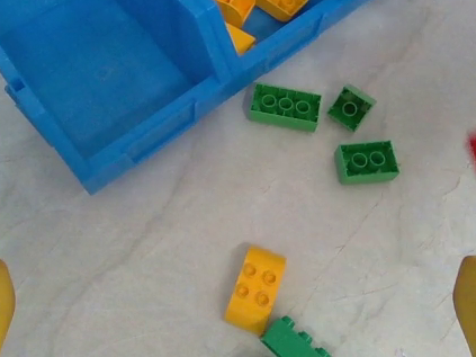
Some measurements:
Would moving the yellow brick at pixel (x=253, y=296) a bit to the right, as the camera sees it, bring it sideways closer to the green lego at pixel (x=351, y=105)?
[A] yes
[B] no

[A]

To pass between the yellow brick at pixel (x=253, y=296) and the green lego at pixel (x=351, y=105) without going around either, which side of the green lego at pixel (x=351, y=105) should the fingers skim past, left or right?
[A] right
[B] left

[B]

